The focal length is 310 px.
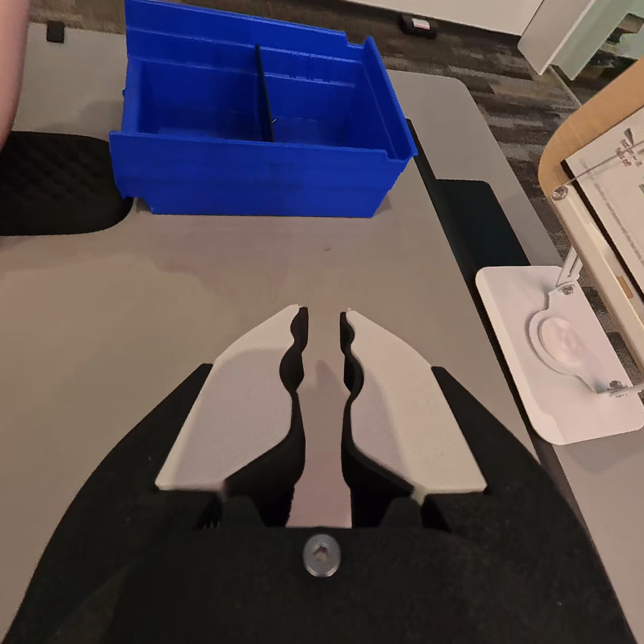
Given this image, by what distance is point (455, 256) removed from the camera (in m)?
0.42

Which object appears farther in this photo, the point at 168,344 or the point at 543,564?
the point at 168,344

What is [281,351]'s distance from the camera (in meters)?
0.10

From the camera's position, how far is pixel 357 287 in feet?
1.21

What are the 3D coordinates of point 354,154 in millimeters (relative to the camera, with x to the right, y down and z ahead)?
(32, -163, 316)

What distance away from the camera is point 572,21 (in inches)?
90.89

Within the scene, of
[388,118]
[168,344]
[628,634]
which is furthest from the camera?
[388,118]

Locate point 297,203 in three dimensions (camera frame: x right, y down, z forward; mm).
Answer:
(-28, -136, 373)

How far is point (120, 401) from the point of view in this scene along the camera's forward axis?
0.27 m

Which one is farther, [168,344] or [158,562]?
[168,344]

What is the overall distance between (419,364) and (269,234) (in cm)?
31.8

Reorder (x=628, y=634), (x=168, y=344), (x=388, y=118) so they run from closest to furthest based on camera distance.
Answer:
(x=628, y=634) → (x=168, y=344) → (x=388, y=118)

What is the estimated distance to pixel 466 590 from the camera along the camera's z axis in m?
0.04

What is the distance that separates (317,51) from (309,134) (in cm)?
8.9

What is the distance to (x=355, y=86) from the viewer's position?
44.9cm

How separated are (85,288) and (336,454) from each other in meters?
0.28

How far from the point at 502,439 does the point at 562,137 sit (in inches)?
14.20

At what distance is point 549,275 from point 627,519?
0.969 feet

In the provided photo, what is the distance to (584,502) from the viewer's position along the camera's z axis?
0.31 metres

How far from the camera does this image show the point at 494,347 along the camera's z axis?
37.2 centimetres

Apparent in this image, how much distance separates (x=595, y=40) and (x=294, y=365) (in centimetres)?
381.1

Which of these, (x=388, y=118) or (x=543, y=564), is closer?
(x=543, y=564)

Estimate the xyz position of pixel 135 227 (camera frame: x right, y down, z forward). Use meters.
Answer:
(-0.199, -0.100, 0.344)
